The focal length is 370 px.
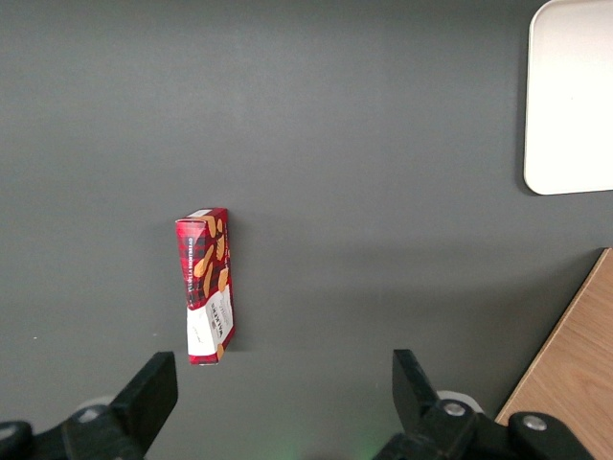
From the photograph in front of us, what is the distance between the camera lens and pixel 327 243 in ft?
1.937

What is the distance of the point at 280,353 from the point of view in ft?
2.088

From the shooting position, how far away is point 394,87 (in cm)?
53.6

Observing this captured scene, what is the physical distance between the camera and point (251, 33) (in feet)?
1.723

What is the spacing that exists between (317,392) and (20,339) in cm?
52.7

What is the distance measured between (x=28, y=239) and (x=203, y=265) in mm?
333

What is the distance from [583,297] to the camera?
1.893 feet

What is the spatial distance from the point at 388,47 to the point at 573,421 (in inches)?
22.83

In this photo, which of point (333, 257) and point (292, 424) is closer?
point (333, 257)

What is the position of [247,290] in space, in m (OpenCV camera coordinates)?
(-0.102, 0.092, 0.614)

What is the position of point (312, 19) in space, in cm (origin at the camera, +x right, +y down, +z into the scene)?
(0.5, -30.3, 51.9)

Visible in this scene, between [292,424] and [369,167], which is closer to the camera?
[369,167]

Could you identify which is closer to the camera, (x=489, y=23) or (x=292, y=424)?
(x=489, y=23)

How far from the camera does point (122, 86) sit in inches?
21.52

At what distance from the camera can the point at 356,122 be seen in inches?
21.57

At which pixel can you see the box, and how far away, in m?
(208, 287), 0.525 m

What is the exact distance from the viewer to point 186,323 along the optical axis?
2.068 feet

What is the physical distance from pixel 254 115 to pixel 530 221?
0.453 meters
